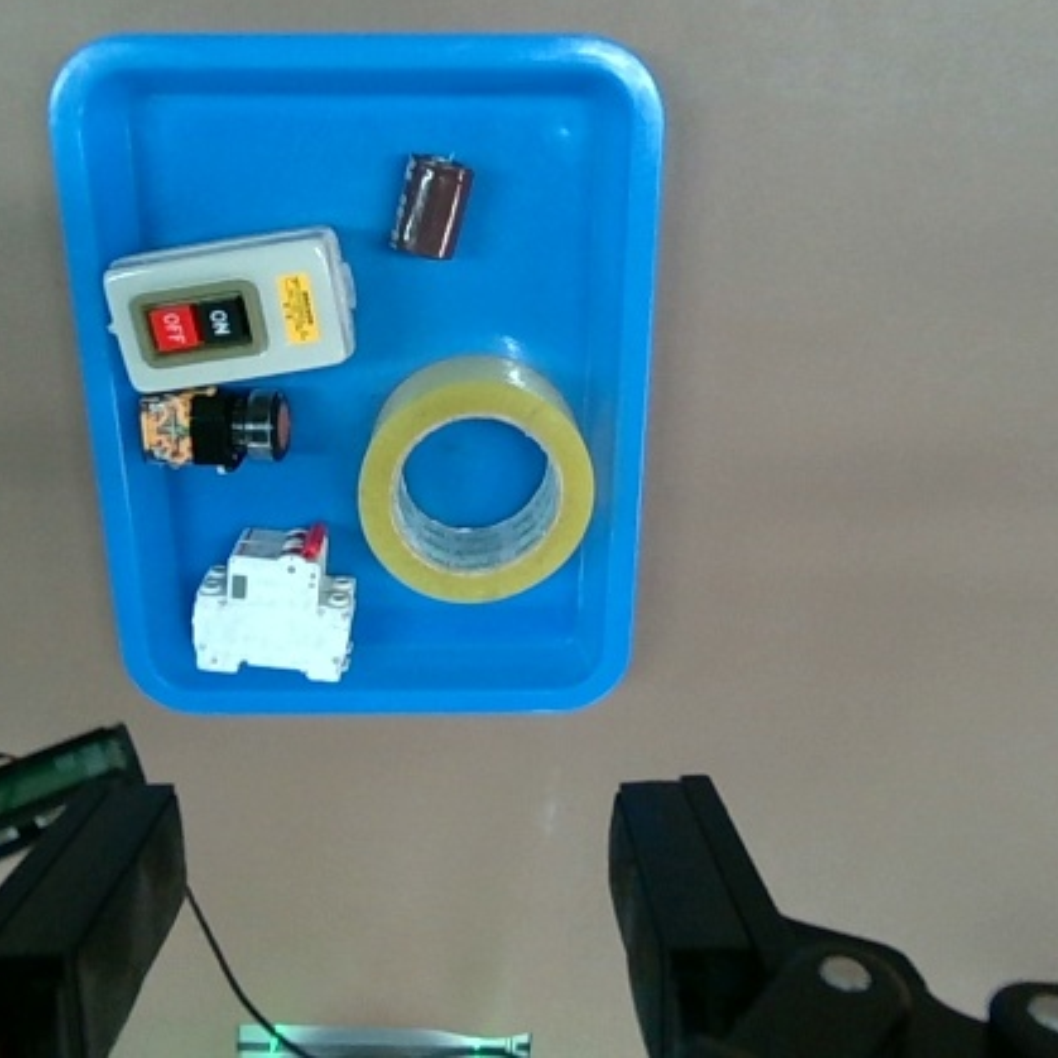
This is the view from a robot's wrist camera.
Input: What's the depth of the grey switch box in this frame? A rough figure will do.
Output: 419 mm
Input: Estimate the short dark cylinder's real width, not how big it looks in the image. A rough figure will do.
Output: 29 mm
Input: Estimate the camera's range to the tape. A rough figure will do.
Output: 507 mm
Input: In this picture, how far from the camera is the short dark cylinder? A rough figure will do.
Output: 435 mm
